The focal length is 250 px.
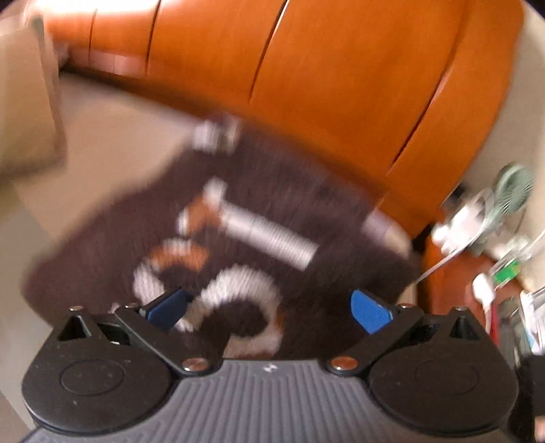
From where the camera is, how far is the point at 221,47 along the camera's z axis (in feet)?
1.086

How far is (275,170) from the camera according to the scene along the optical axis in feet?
0.806

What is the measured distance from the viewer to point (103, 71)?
424 millimetres

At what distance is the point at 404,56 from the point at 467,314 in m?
0.334

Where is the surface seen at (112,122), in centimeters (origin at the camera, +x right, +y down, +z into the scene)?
(-28.5, -19.9, 36.9)

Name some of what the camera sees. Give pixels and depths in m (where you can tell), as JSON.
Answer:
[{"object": "pillow", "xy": [24, 112]}, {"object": "small fan", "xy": [514, 190]}, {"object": "folded dark brown fuzzy sweater", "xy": [266, 245], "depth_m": 0.187}]

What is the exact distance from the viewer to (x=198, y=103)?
40.0 centimetres

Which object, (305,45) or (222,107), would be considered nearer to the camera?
(305,45)

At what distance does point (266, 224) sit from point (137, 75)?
0.470m

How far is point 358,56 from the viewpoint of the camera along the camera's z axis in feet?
0.889

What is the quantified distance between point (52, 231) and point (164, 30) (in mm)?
401

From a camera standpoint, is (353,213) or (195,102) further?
(195,102)

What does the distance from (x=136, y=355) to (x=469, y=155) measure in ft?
1.375

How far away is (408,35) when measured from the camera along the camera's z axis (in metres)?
0.224

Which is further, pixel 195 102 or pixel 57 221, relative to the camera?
pixel 195 102

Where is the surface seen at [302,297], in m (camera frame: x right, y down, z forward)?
(0.023, 0.045, 0.169)

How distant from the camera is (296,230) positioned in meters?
0.203

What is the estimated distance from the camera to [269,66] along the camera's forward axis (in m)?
0.327
